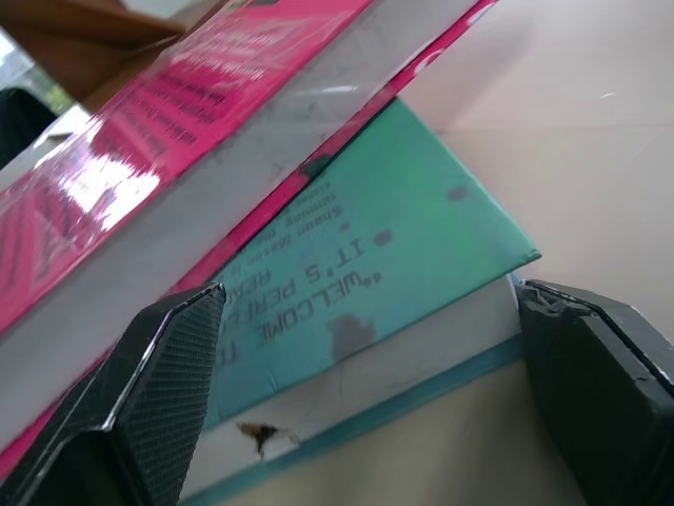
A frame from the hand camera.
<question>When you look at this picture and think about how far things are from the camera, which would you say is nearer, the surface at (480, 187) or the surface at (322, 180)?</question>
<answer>The surface at (480, 187).</answer>
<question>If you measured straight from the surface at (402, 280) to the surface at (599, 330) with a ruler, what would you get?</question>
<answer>Around 3.5 cm.</answer>
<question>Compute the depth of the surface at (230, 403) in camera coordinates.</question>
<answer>Around 9.2 cm.</answer>
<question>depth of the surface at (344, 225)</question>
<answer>Around 10.4 cm.</answer>
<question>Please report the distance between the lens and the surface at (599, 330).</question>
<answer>Around 6.8 cm.</answer>
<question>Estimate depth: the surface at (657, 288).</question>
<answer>Around 8.4 cm.</answer>
